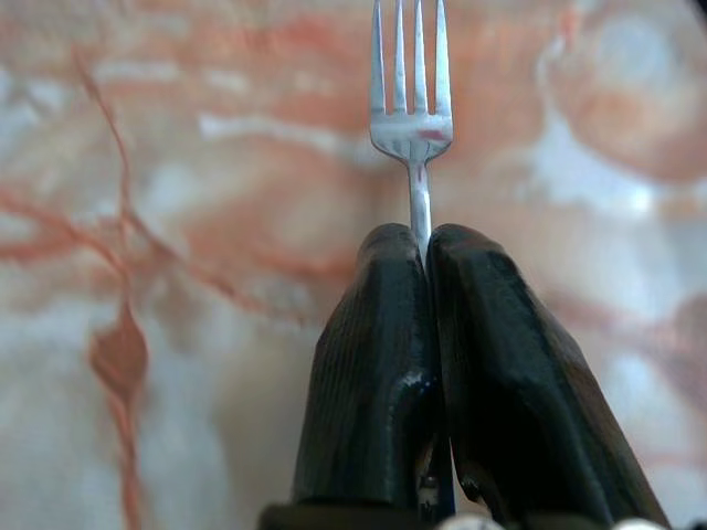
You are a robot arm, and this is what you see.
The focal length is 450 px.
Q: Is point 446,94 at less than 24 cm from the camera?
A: yes
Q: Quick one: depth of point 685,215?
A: 12.6 cm
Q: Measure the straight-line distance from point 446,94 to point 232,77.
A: 8.3 cm
